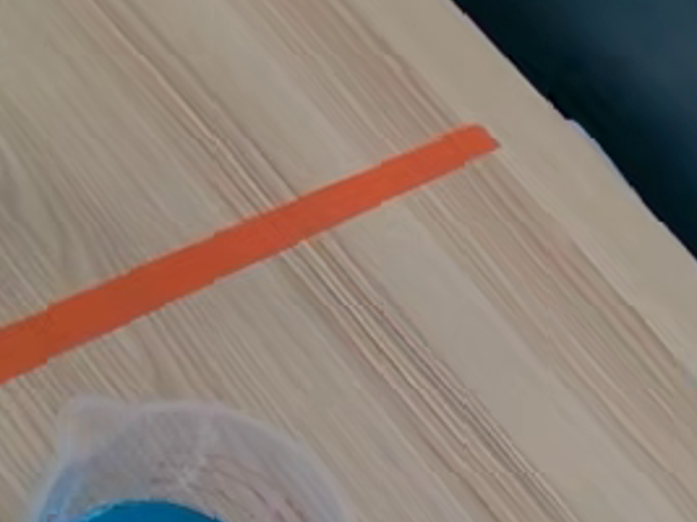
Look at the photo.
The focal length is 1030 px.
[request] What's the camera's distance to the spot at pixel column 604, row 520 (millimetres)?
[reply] Approximately 449 millimetres.
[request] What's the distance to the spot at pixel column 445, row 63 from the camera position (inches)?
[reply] It's 24 inches away.
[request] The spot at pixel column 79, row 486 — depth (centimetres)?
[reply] The camera is 30 centimetres from the spot at pixel column 79, row 486.
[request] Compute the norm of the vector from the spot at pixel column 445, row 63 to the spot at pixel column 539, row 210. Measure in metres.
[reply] About 0.11 metres, straight-line.
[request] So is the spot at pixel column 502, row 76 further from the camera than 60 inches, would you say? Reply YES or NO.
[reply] NO.
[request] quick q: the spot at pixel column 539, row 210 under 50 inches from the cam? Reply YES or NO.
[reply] YES.
